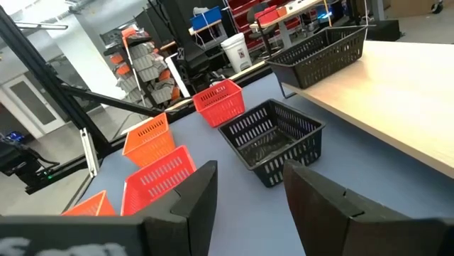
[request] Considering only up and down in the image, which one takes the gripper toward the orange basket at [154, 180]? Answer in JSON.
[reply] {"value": "down"}
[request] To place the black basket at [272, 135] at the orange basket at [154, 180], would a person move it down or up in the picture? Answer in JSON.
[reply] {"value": "down"}
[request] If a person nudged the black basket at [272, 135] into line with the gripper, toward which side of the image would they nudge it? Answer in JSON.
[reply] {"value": "left"}
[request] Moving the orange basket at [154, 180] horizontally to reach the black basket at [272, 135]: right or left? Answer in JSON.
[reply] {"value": "right"}
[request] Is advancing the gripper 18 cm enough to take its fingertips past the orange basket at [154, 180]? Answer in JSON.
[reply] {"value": false}
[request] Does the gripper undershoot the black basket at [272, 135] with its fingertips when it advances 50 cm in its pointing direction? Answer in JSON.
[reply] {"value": false}
